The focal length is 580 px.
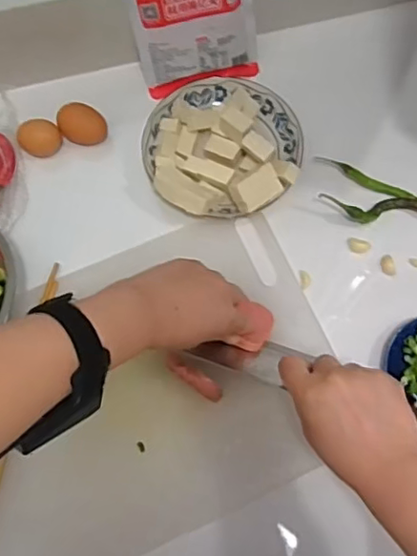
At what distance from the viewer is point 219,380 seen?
1.878 feet

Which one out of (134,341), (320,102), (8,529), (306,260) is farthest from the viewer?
(320,102)

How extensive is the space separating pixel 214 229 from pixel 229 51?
8.58 inches

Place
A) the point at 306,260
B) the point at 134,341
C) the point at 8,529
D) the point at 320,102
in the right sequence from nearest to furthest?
the point at 134,341 → the point at 8,529 → the point at 306,260 → the point at 320,102

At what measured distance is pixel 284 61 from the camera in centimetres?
70.8

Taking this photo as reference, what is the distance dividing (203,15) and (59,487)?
19.94 inches

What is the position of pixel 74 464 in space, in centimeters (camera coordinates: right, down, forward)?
(-12.2, 16.7, 56.3)

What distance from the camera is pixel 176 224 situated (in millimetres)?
643

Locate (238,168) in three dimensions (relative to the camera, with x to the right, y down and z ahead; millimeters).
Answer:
(33, -124, 632)

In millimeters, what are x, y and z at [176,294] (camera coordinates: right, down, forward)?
(-25, 10, 466)

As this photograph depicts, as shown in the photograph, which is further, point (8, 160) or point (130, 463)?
point (8, 160)

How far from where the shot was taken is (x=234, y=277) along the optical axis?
62.1 centimetres

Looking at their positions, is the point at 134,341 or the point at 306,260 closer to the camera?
the point at 134,341

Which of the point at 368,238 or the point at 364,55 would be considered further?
the point at 364,55

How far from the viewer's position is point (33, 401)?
35.3cm

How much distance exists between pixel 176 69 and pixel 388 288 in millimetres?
351

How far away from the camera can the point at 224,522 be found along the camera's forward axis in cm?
56.1

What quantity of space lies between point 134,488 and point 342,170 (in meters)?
0.388

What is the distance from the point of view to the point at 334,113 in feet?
2.248

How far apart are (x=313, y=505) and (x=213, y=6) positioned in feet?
1.702

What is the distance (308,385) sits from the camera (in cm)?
45.5

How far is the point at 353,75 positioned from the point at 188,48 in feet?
0.697

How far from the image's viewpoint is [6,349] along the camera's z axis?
13.28 inches
